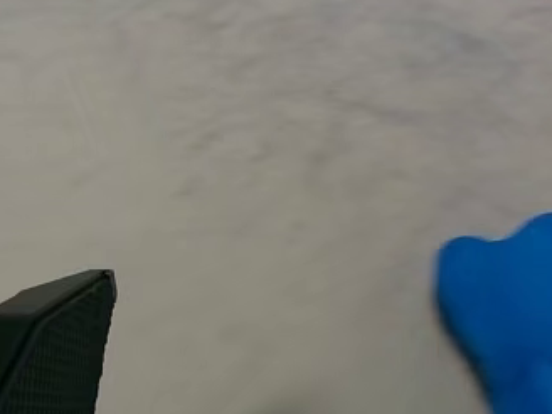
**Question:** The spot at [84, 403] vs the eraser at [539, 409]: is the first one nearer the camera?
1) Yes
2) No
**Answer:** 1

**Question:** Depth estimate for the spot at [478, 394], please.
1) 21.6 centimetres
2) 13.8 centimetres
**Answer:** 2

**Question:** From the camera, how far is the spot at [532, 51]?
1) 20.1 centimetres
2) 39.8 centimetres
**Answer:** 1

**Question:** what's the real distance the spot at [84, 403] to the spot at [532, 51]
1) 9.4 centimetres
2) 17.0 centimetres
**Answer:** 2

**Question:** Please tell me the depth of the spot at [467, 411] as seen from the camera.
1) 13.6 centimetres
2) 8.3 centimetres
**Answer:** 1

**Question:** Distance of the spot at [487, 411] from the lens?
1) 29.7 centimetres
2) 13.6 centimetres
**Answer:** 2

